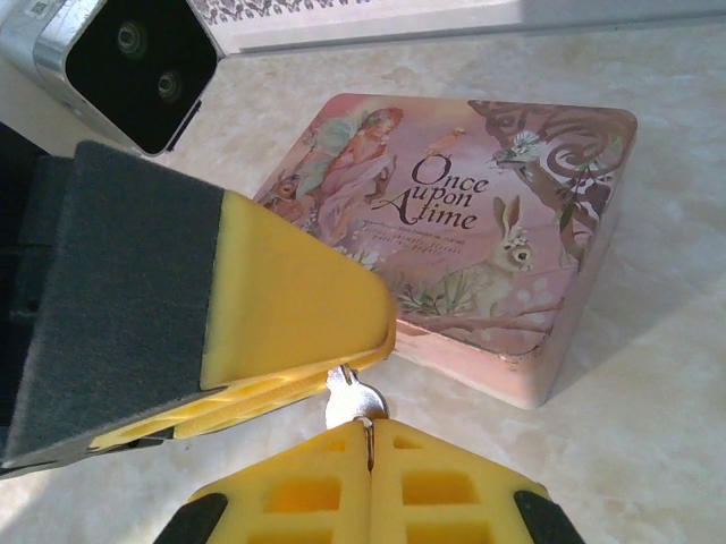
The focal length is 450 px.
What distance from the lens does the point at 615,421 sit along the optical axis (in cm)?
25.7

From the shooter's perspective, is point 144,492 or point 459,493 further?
point 144,492

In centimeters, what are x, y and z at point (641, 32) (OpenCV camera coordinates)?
(26.4, -23.3, 41.9)

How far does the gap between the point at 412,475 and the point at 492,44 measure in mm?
527

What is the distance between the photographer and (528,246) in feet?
0.79

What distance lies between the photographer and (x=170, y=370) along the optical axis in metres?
0.07

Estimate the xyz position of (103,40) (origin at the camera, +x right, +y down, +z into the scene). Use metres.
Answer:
(-0.067, -0.061, 0.114)

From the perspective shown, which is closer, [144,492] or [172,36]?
[172,36]

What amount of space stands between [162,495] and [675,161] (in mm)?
465

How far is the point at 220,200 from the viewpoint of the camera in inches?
3.09

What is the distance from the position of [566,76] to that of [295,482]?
0.47 metres

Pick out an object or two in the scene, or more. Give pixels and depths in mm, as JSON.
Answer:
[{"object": "bench", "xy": [669, 397], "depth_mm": 254}, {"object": "key", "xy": [354, 399], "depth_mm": 102}, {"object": "pink box", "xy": [499, 227], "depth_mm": 255}]

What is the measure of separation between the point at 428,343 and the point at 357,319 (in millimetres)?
173

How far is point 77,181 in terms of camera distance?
79 millimetres

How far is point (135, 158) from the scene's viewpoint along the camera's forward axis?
0.08 metres

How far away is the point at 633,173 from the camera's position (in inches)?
13.40

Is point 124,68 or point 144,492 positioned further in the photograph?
point 144,492

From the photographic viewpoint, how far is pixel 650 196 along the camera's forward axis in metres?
0.33
